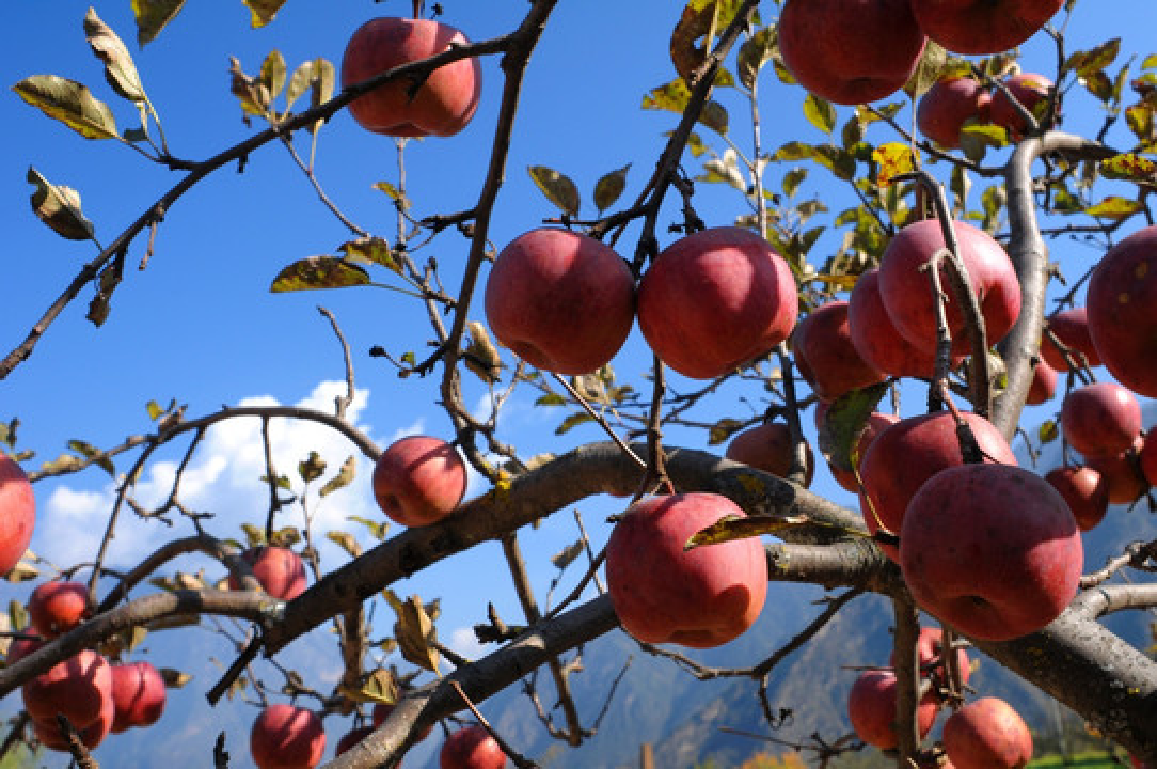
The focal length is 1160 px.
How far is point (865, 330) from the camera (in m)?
0.704
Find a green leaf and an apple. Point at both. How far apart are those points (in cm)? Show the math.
Green leaf: at (69, 105), depth ≈ 67.0 cm
Apple: at (991, 550), depth ≈ 49.7 cm
Difference in the image plane ≈ 52.3 cm
Depth difference = 67.0 − 49.7 = 17.3 cm
Total distance = √(difference in the image plane² + depth difference²) = √(52.3² + 17.3²) = 55.1 cm
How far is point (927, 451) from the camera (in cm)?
54.6
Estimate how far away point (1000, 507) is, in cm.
49.8
